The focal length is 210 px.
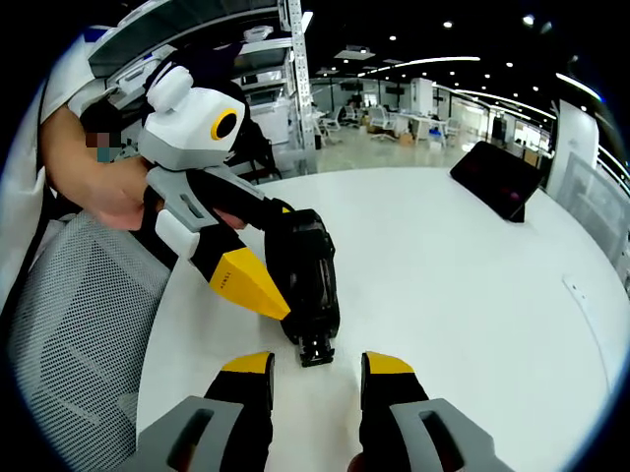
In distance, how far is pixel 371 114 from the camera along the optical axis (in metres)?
3.97

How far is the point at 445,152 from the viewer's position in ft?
10.13

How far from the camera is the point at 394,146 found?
132.79 inches

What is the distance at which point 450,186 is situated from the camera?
39.5 centimetres

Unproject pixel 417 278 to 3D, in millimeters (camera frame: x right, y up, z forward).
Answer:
(106, -32, 204)

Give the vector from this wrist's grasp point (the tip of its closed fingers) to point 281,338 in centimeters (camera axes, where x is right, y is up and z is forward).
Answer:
(-3.7, -1.7, 4.3)

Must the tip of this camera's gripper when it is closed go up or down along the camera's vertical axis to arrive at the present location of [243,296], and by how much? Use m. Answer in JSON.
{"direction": "up", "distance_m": 0.035}

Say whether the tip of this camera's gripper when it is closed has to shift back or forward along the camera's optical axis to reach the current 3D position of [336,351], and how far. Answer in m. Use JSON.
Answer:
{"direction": "forward", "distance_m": 0.031}

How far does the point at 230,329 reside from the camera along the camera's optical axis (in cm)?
17.6

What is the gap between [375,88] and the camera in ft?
13.38

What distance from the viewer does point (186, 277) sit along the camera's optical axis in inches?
9.23

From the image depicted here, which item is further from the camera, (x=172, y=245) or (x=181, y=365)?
(x=181, y=365)

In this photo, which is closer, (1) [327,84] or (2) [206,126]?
(2) [206,126]

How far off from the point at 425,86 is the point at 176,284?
5.71 m

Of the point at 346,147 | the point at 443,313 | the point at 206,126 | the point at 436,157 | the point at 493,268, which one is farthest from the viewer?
the point at 346,147

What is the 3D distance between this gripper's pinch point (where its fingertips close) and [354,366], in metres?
0.04

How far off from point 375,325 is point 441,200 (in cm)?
29.8

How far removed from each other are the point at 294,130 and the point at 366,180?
835 mm

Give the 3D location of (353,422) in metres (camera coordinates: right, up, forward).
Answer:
(0.025, -0.122, 0.107)

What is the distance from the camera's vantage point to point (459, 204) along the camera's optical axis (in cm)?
32.7

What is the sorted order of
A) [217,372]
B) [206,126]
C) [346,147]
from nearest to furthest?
[206,126], [217,372], [346,147]

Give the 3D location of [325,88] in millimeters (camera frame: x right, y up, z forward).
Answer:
(169, 4077, 4109)

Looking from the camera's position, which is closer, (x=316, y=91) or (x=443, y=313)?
(x=443, y=313)

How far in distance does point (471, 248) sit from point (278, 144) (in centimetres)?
110.3

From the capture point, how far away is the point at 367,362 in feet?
0.30

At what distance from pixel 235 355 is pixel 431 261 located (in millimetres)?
230

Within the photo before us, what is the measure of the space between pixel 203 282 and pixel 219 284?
0.482ft
